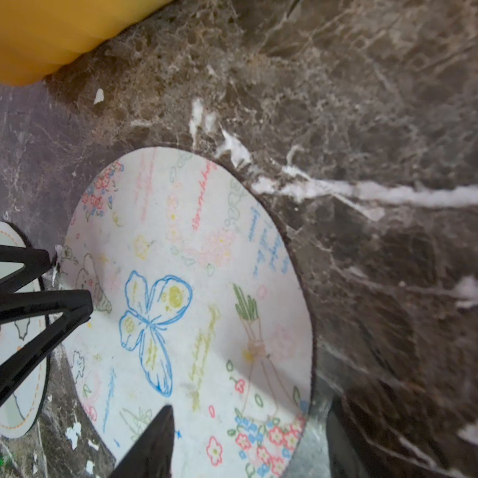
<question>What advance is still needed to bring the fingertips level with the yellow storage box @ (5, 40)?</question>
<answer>10.2 cm</answer>
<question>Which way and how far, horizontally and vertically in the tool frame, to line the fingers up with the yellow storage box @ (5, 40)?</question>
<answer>12.7 cm left, 11.2 cm up</answer>
